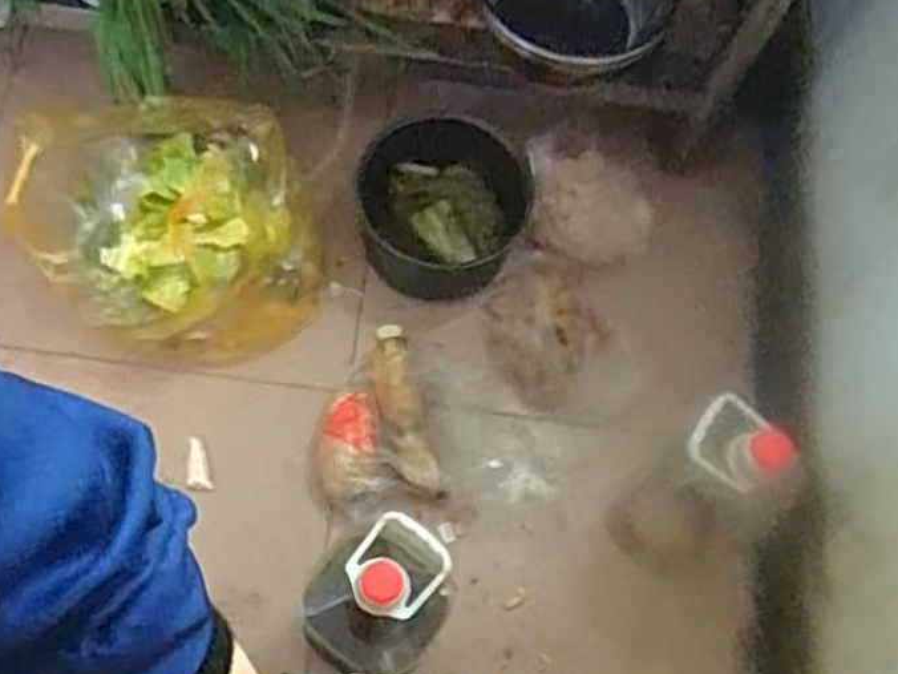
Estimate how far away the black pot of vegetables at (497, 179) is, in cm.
145.8
